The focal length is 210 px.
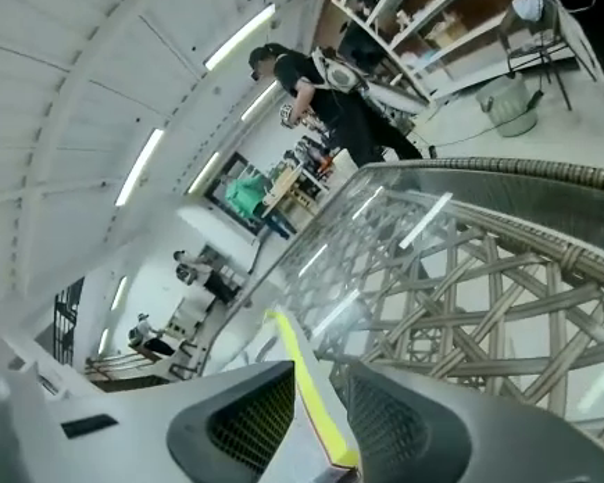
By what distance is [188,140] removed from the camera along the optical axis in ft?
12.880

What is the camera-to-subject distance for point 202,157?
4.859 meters

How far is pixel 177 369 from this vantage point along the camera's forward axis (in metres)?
1.716

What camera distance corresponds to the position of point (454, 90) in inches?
80.58

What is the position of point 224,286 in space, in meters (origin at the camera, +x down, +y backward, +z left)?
(0.974, -4.458, 1.731)

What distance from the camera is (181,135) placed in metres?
3.550

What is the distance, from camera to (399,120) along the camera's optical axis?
2.524 meters

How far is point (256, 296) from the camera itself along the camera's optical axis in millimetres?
494

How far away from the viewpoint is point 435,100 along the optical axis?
7.501ft

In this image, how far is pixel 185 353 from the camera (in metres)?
2.105
